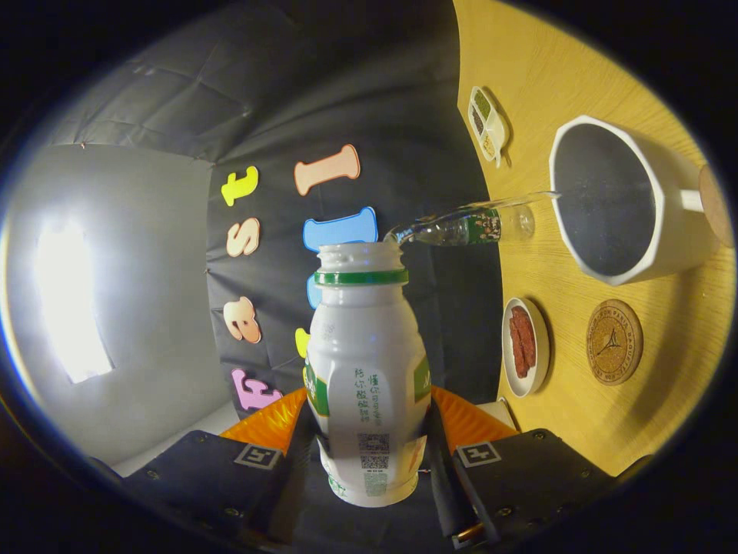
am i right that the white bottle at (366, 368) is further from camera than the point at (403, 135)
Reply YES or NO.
NO
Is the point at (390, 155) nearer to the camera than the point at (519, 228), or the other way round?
the point at (519, 228)
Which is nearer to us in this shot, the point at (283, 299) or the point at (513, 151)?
the point at (513, 151)
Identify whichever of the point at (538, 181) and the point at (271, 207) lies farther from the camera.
the point at (271, 207)
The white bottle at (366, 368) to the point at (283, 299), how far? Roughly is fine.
849 mm
